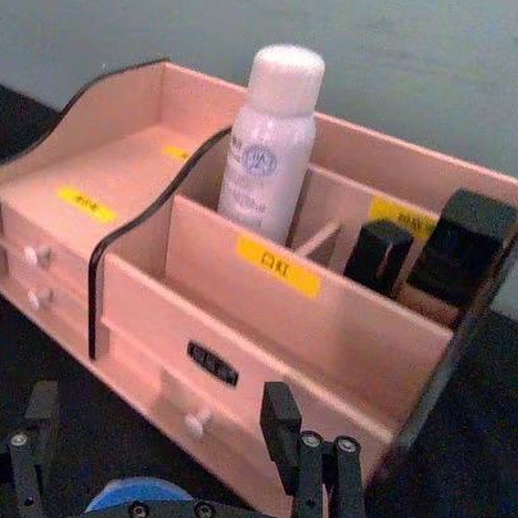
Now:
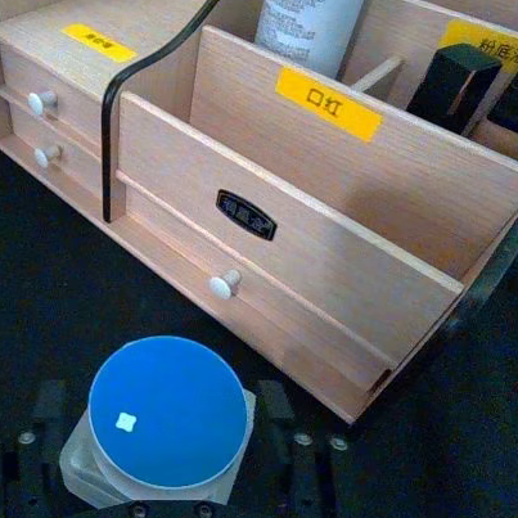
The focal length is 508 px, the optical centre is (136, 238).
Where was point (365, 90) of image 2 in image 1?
[309, 253]
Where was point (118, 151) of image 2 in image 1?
[103, 301]
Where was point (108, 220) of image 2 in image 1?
[93, 358]
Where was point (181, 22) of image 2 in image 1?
[158, 186]
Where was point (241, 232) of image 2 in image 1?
[208, 378]
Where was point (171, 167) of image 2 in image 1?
[148, 319]
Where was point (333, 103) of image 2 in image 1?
[283, 265]
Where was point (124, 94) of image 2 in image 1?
[108, 255]
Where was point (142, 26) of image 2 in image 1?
[123, 188]
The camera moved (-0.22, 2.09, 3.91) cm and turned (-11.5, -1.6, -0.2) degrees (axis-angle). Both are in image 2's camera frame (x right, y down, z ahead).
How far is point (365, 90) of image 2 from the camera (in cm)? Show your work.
Same point in image 1: (309, 253)
Lens distortion: small
With the camera's turn undone = (309, 253) rotated by (11.5, 1.6, 0.2) degrees = (328, 150)
Disparity in y = 150 - 90 = 60 px
Pixels from centre = 150 - 238 = -88 px
Depth = (focal length * move down - pixels from centre * move ahead) / disparity = (508 * 2.09 - (-88) * 3.91) / 60 = (1061.72 - (-344.08)) / 60 = 1405.8 / 60 = 23.4 cm
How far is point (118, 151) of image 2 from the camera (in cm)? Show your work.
Same point in image 1: (103, 301)
Lens distortion: small
With the camera's turn undone = (103, 301) rotated by (11.5, 1.6, 0.2) degrees = (117, 199)
Disparity in y = 199 - 151 = 48 px
Pixels from centre = 199 - 238 = -39 px
Depth = (focal length * move down - pixels from centre * move ahead) / disparity = (508 * 2.09 - (-39) * 3.91) / 48 = (1061.72 - (-152.49)) / 48 = 1214.21 / 48 = 25.3 cm
